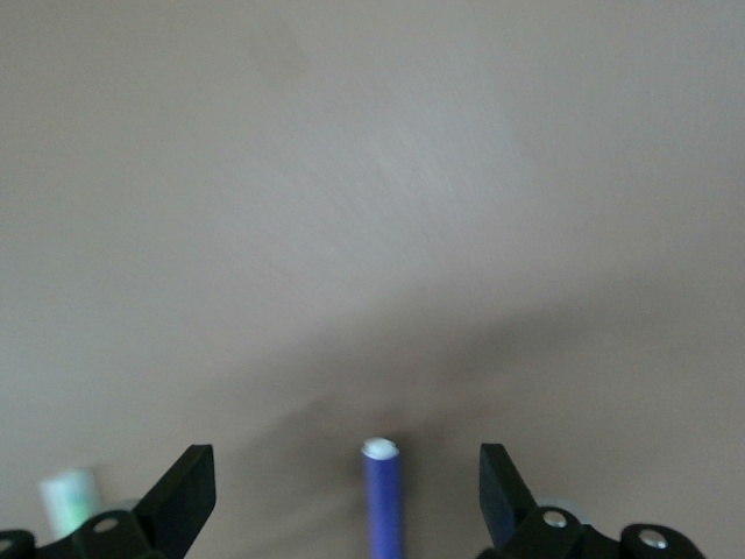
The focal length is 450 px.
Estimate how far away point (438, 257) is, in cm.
22.5
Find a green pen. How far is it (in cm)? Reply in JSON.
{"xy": [68, 496], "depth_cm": 23.2}
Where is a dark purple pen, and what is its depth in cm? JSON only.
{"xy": [382, 501], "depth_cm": 22.1}
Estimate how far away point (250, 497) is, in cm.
23.3
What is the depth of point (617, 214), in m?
0.221
